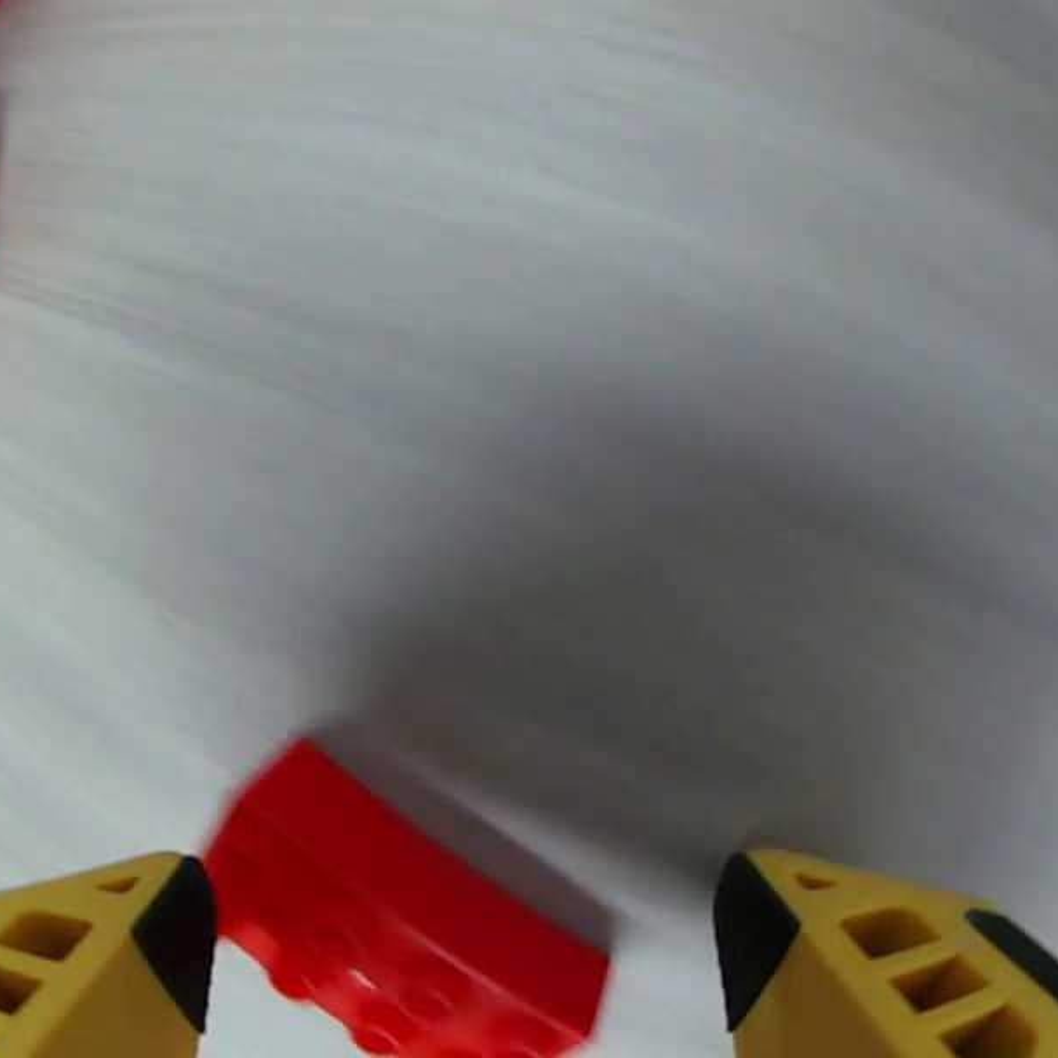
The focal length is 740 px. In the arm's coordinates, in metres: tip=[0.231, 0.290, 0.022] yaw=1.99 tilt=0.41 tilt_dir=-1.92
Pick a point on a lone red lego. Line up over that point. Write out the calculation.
Lone red lego: pixel (394, 923)
Where the gripper would land: (517, 855)
Offset right in the picture ≈ -0.012 m
Offset up in the picture ≈ -0.003 m
Picture right, in the arm's axes = (cos(yaw), sin(yaw)) = (cos(1.99), sin(1.99)) = (-0.407, 0.913)
Picture up, in the arm's axes = (-sin(yaw), cos(yaw)) = (-0.913, -0.407)
Move = offset right × picture right + offset up × picture up = -0.012 × (-0.407, 0.913) + (-0.003) × (-0.913, -0.407) = (0.008, -0.010) m
New position = tip + move = (0.231, 0.290) + (0.008, -0.010) = (0.239, 0.280) m
Distance to move = √(0.008² + (-0.010)²) = 0.013 m
Already lined up (within 0.02 m)? 0.013 < 0.02, so yes
